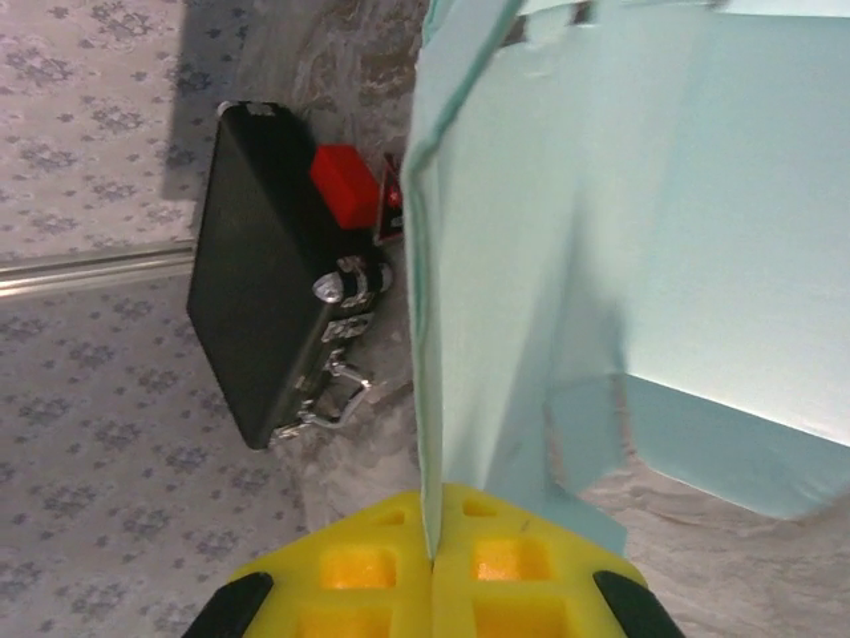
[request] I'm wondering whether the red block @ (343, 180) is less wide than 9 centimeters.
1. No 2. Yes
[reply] 2.
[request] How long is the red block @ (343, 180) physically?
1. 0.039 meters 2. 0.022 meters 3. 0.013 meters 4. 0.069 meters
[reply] 4.
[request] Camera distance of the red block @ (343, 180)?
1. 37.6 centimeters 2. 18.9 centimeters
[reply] 1.
